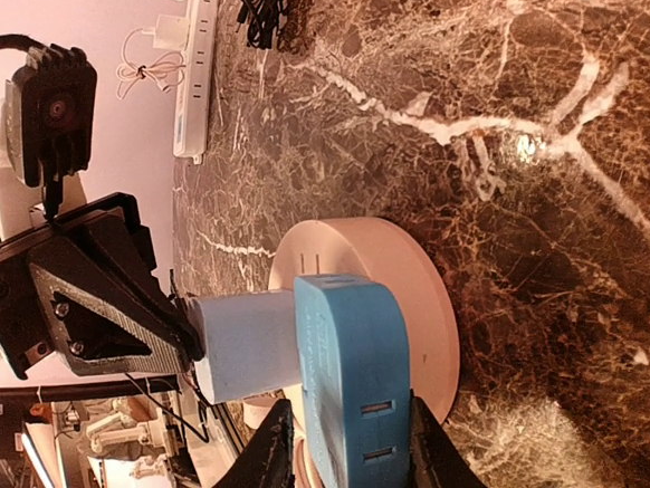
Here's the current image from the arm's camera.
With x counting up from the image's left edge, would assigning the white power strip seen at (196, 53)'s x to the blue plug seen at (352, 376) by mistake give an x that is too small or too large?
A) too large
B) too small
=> B
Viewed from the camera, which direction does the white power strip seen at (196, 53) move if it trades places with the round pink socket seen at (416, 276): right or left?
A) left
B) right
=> B
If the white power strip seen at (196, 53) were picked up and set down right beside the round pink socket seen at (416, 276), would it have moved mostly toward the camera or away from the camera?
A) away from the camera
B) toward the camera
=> B
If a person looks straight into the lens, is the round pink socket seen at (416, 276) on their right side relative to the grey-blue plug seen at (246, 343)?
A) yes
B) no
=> B
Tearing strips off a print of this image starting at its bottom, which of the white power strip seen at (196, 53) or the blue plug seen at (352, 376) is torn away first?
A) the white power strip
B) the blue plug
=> B
